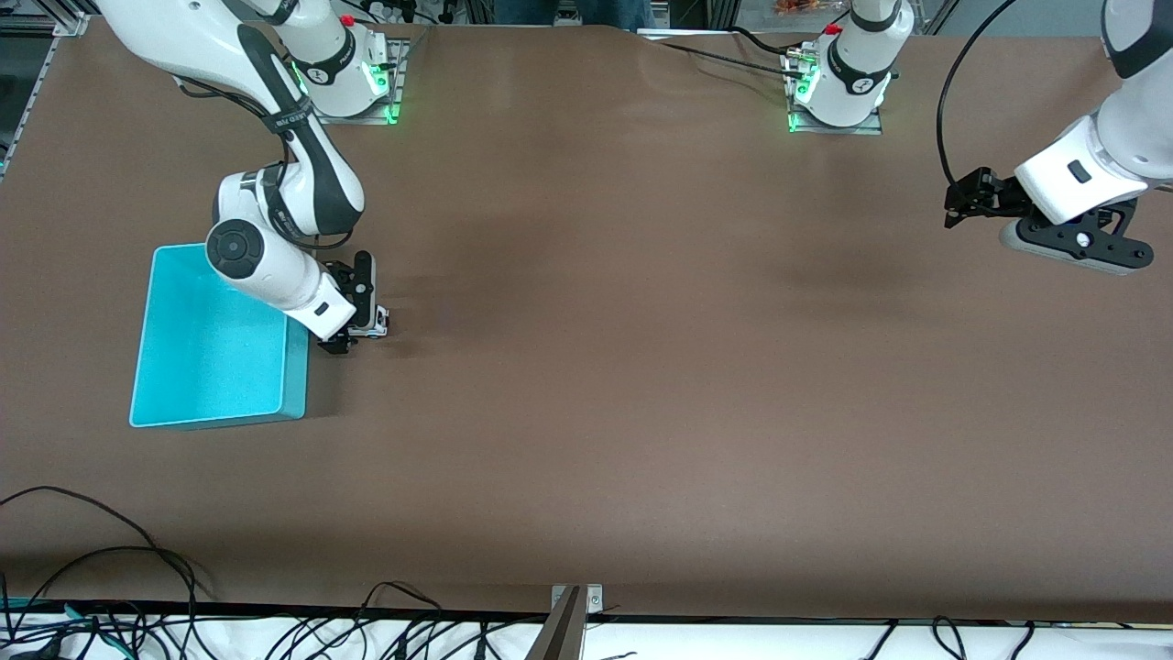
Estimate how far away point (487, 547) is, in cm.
98.5
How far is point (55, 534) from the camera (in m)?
0.994
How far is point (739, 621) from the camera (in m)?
0.960
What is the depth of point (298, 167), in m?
0.763
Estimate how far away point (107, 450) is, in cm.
104.0
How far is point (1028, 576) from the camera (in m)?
0.972
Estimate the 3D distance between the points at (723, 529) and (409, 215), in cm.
82.6
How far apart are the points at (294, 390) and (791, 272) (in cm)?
92.8
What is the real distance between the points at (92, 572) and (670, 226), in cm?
115.9
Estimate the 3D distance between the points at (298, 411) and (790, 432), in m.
0.860
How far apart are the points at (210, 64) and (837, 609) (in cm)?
113.7
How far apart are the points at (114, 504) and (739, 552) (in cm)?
104.9
